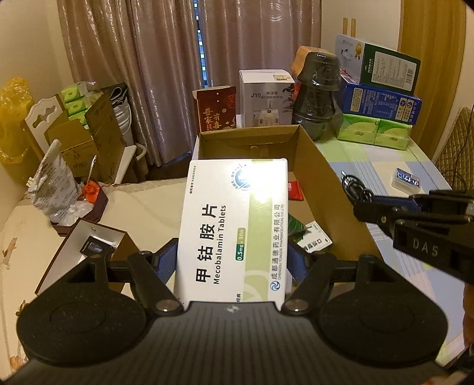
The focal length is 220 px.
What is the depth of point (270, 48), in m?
1.275
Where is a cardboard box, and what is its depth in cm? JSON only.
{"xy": [372, 64], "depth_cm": 43.9}
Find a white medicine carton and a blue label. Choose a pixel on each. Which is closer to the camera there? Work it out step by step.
White medicine carton: at (233, 243), depth ≈ 12.7 cm
Blue label: at (405, 177), depth ≈ 44.8 cm
Depths: 12.7 < 44.8
Closer: white medicine carton
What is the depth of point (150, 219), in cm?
78.9
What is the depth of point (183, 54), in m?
1.279
